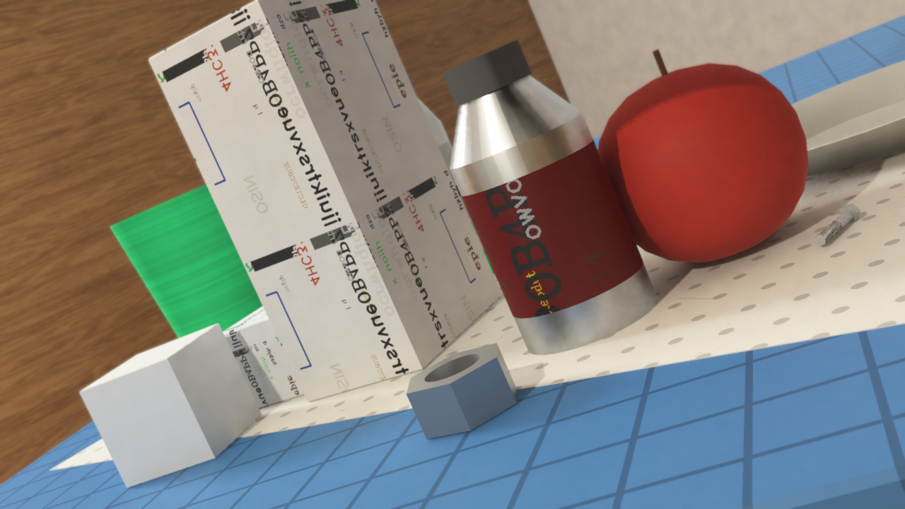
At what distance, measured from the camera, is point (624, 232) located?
15.28 inches

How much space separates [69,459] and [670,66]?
13.246 feet

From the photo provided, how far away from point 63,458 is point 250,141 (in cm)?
26.3

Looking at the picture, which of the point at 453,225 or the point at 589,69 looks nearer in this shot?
the point at 453,225

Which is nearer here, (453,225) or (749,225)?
(749,225)

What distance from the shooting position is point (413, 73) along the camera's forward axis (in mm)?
4248

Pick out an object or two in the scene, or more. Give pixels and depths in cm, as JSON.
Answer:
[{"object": "bottle", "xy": [544, 206], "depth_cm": 37.3}, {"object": "box", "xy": [329, 188], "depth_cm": 43.8}]

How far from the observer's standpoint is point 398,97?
0.496 m

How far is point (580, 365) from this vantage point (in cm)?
36.1

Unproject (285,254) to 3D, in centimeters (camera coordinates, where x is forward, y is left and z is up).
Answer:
(45.8, 7.1, 0.0)

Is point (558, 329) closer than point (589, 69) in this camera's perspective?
Yes

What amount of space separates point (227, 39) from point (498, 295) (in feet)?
0.586

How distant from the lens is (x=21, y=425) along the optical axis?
10.125 feet

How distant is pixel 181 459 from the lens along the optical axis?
45.5cm

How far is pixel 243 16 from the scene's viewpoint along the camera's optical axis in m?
0.430

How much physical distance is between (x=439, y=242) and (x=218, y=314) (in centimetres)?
17.5

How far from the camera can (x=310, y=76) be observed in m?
0.440

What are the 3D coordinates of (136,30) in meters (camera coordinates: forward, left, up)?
(3.517, 1.033, 0.732)
